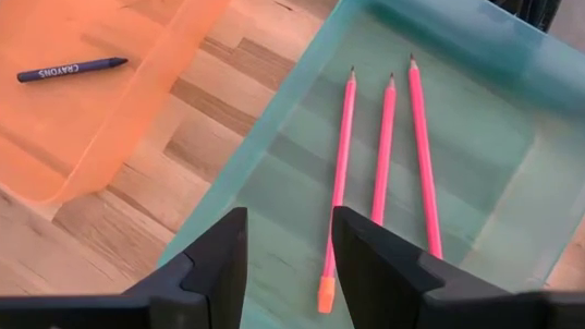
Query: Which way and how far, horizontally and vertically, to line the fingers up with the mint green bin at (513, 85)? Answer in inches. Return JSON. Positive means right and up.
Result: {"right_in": 7.2, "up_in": 0.6}
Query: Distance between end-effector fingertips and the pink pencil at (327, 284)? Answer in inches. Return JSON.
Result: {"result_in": 6.5}
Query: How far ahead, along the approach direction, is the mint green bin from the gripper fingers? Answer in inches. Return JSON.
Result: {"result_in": 6.9}
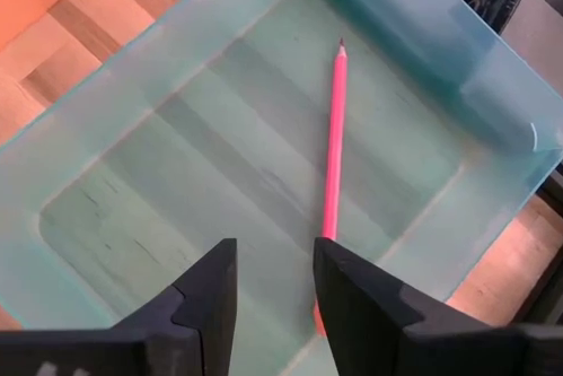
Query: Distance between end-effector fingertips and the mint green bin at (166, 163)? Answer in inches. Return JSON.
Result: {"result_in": 5.3}
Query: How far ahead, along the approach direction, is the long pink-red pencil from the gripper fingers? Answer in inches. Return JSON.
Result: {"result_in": 4.4}
